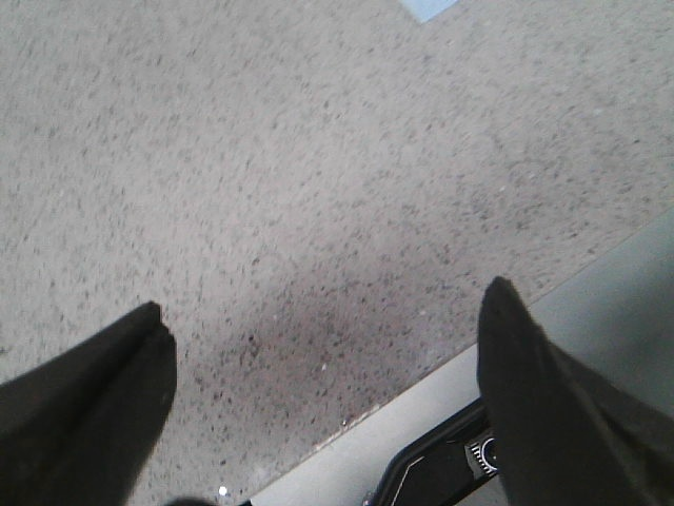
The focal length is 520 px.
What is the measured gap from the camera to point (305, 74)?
0.31m

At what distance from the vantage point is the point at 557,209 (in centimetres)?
28.1

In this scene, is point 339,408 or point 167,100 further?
point 167,100

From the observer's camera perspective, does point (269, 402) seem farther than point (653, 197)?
No

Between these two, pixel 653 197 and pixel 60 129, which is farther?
pixel 60 129

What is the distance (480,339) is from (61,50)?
0.32 m

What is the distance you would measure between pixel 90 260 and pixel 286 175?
116 mm

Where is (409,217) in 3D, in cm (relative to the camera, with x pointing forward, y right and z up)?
(28.3, 3.9, 0.7)

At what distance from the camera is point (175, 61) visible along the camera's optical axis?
31.9 cm

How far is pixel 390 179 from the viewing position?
290mm

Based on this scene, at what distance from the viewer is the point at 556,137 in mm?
294

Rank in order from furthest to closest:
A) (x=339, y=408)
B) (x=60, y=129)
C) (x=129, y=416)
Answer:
1. (x=60, y=129)
2. (x=339, y=408)
3. (x=129, y=416)

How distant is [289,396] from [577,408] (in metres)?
0.20

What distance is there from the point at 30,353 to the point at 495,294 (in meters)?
0.25

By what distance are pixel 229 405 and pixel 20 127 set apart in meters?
0.21

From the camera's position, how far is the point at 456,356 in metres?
0.26

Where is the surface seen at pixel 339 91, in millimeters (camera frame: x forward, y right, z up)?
(308, 1, 82)

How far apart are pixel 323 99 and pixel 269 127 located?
0.04 metres

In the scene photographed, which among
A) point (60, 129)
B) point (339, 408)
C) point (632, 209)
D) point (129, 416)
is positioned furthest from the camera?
point (60, 129)

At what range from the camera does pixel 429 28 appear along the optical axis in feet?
1.05

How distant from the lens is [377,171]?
292 millimetres

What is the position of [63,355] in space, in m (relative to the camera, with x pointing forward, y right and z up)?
(0.081, -0.043, -0.020)

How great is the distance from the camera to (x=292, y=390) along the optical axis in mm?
257
